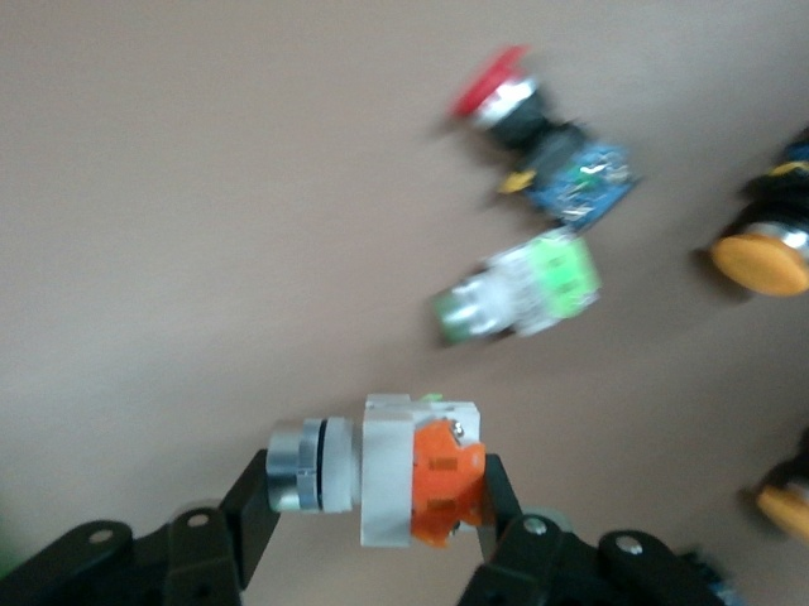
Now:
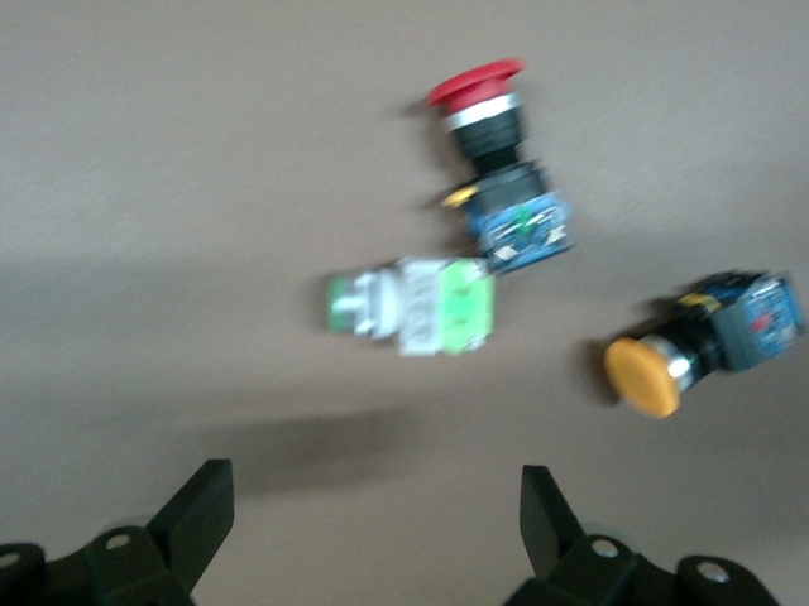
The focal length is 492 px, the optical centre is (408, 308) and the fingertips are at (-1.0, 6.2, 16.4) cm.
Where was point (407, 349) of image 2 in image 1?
[529, 329]
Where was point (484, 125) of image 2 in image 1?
[516, 115]
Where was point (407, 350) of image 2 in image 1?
[530, 330]
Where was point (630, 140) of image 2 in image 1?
[651, 58]
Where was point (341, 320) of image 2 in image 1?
[460, 330]
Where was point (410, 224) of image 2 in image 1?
[484, 223]
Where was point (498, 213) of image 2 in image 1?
[559, 181]
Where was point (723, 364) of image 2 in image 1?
out of view
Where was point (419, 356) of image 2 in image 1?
[542, 330]
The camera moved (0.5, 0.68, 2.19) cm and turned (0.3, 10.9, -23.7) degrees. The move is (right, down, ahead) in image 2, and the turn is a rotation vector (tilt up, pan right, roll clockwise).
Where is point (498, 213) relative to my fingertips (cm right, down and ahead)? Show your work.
Match in image 1: (559, 181)
Lens distortion: small
With the camera's turn undone = (559, 181) rotated by (-0.3, -10.9, 23.7) degrees = (499, 239)
Parallax in y = 239 - 213 = 26 px
Pixels from centre = 239 - 308 = -69 px
Depth = (focal length · move down - pixels from centre · move ahead) / parallax = (492 · 0.68 - (-69) · 2.19) / 26 = (334.56 - (-151.11)) / 26 = 485.67 / 26 = 18.7 cm
Right of the camera = (x - centre x) · depth / focal length = (498 - 408) · 18.7 / 492 = 3.4 cm
Down from the camera = (y - centre y) · depth / focal length = (213 - 308) · 18.7 / 492 = -3.6 cm
From the fingertips = (right, down, depth) - fingertips = (3.4, -3.6, 18.7) - (-1.0, 6.2, 16.4) = (4.4, -9.8, 2.3) cm
Would the fingertips close on that exact spot? no
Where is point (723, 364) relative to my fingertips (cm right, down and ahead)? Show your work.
Match in image 1: out of view, so can't triangulate
Depth by eye ≈ 21.7 cm
Right of the camera ≈ 14.1 cm
Down from the camera ≈ 2.5 cm
From the fingertips = (right, down, depth) - fingertips = (14.1, 2.5, 21.7) - (-1.0, 6.2, 16.4) = (15.1, -3.7, 5.3) cm
Would the fingertips close on that exact spot? no
